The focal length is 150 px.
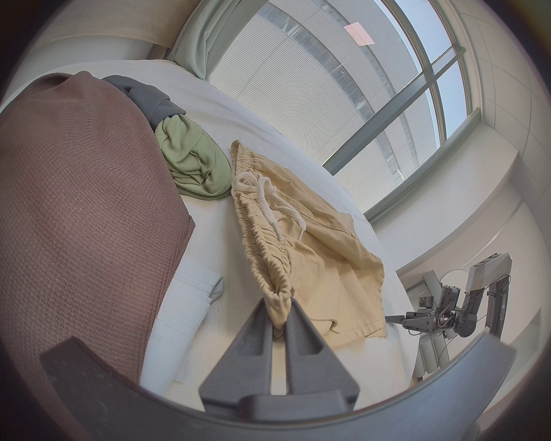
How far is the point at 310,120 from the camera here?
3.454 ft

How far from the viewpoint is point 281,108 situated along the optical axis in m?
0.956

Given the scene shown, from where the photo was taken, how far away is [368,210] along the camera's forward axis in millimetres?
1764

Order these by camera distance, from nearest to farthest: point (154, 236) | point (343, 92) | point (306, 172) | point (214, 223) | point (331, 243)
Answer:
point (154, 236)
point (214, 223)
point (331, 243)
point (306, 172)
point (343, 92)

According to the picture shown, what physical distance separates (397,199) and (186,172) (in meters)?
2.205

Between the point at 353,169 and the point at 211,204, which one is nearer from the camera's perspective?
the point at 211,204

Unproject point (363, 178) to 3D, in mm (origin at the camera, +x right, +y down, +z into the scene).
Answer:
(979, -478, 1462)

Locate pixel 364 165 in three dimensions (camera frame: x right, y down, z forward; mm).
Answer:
(926, -583, 1337)

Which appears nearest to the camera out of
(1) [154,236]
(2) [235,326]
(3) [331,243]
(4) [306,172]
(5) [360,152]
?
(1) [154,236]

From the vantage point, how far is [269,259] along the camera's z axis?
0.280 feet

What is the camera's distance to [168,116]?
0.446 feet

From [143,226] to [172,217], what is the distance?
1.15 inches

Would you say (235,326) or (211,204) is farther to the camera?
(211,204)

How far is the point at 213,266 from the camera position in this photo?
0.123 m

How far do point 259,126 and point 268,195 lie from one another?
56.6 centimetres

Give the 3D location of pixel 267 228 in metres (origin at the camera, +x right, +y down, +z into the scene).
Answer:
(-0.006, 0.005, 0.110)

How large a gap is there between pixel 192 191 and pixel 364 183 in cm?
181.7

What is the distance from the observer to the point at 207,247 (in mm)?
130

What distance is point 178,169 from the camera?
135 mm

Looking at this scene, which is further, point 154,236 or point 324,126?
point 324,126

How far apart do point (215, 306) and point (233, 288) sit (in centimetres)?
2.3

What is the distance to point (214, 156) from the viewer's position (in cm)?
16.4

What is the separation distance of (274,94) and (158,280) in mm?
1245
